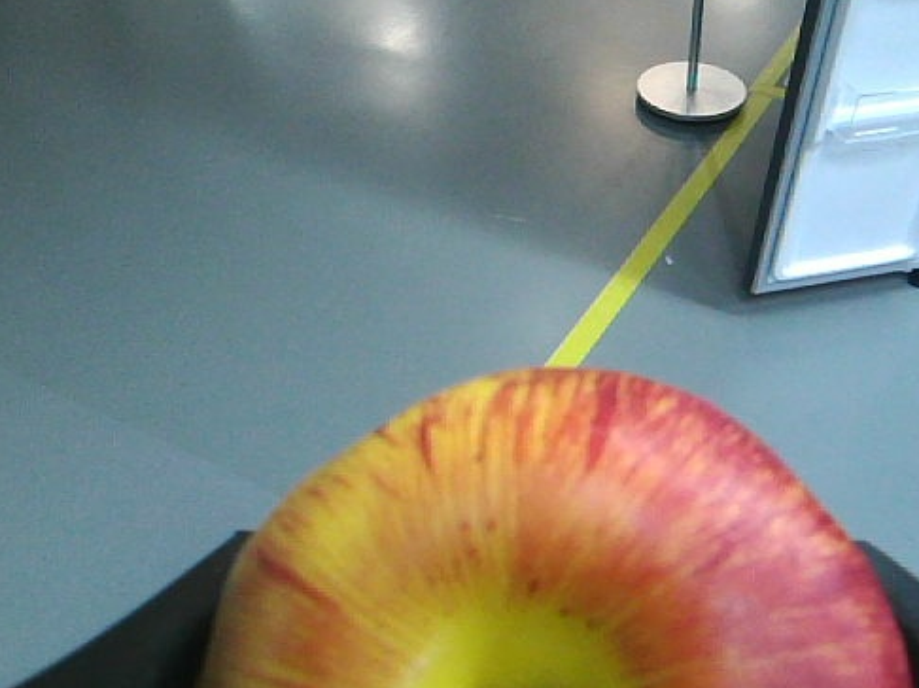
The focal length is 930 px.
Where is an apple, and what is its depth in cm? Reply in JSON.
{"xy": [556, 617], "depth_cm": 8.7}
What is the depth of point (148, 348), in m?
1.696
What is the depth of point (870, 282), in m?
1.870
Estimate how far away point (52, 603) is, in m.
1.320
